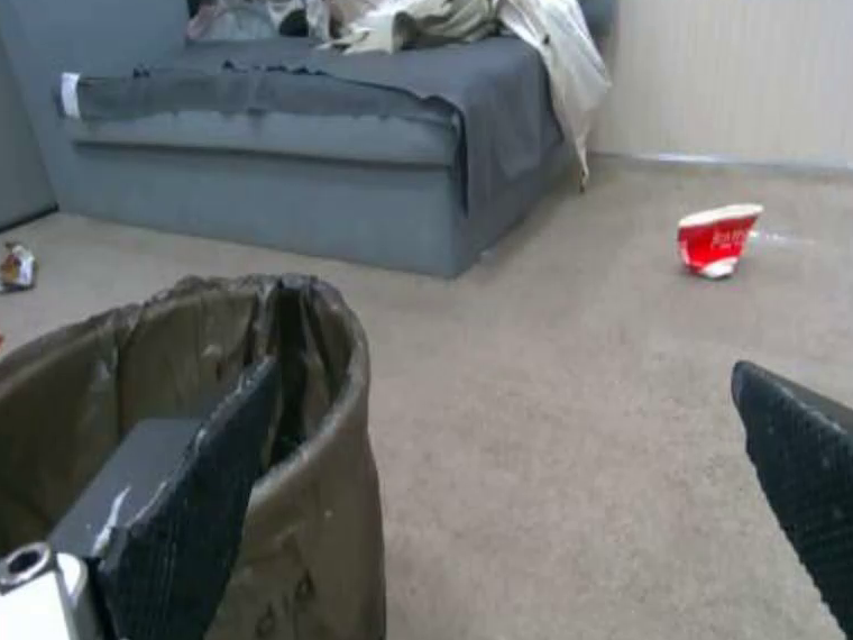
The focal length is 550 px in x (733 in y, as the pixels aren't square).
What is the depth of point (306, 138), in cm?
106.0
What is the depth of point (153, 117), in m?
1.259
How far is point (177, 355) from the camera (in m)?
0.425
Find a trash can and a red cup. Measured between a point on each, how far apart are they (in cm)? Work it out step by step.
Trash can: at (7, 451), depth ≈ 34.2 cm
Red cup: at (714, 232), depth ≈ 93.1 cm
Difference in the image plane ≈ 76.9 cm
Depth difference = 93.1 - 34.2 = 58.9 cm
Distance = √(difference in the image plane² + depth difference²) = √(76.9² + 58.9²) = 96.9 cm
